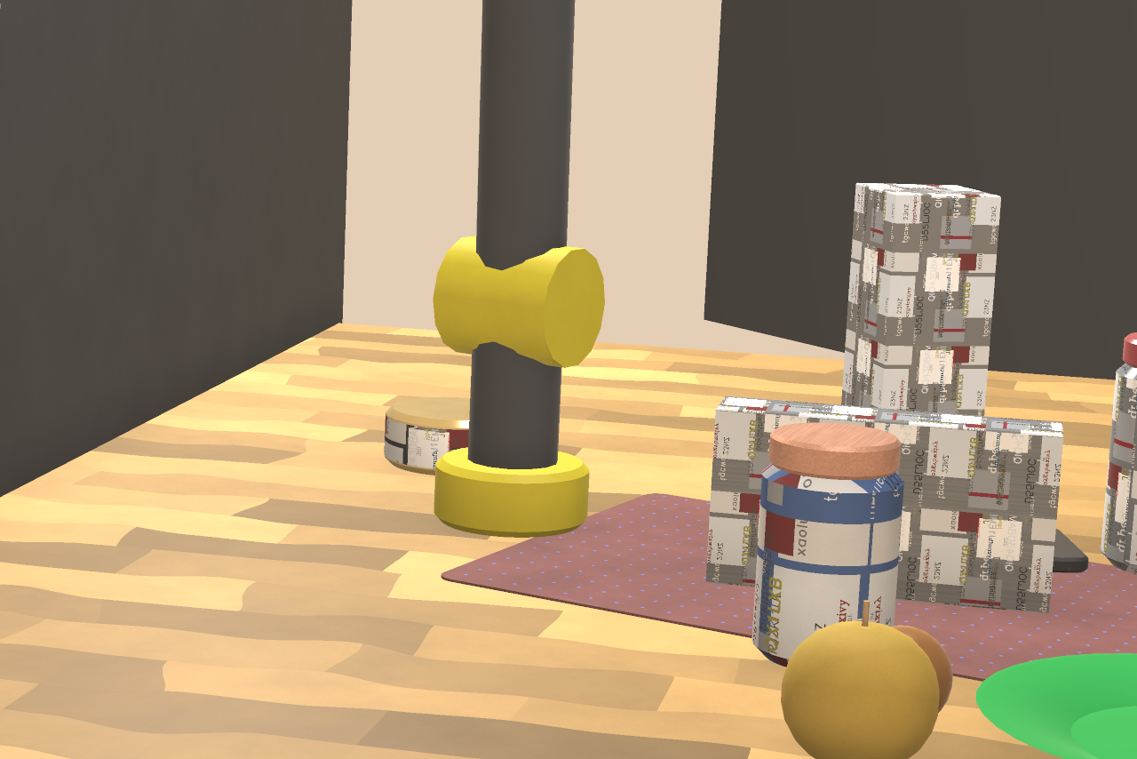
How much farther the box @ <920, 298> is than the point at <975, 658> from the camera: 0.3 metres.
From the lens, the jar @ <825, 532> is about 1.1 metres away.
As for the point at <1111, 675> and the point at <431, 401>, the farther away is the point at <431, 401>.
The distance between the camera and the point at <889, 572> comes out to 1.1 metres.
